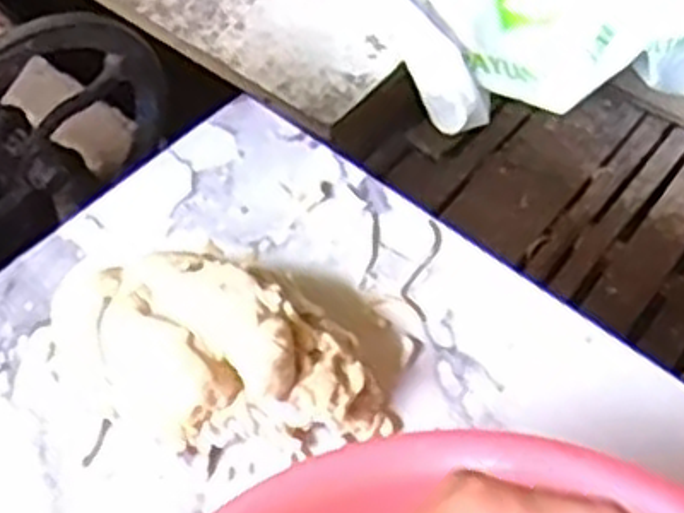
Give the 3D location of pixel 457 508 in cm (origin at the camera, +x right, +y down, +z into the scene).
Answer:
(3.8, 8.3, 36.2)

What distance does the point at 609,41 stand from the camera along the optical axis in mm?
1128

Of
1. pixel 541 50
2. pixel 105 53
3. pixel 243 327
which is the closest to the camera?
pixel 243 327

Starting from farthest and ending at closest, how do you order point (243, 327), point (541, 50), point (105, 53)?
point (541, 50) → point (105, 53) → point (243, 327)

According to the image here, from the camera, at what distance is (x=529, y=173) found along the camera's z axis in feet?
4.420

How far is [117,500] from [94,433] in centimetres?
4.7

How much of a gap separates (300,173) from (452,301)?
0.167 metres

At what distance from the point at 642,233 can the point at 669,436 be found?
625mm

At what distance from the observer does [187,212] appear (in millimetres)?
831

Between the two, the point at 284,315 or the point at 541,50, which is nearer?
the point at 284,315

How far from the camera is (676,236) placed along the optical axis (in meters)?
1.302

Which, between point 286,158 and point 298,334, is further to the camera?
point 286,158

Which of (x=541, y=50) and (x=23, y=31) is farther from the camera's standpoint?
(x=541, y=50)

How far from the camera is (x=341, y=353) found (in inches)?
27.73

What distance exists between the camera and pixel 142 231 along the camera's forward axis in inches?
32.15

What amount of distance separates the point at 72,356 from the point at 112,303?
0.062m

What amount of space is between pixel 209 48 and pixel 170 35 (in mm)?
57

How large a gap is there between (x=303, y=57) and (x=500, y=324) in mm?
568

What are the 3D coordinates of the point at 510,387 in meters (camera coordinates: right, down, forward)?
(0.115, 0.089, 0.739)

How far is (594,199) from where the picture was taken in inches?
52.39

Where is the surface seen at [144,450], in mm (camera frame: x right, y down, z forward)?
(-126, 124, 701)

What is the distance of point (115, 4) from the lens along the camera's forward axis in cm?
128.6

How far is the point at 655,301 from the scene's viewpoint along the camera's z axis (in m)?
1.242
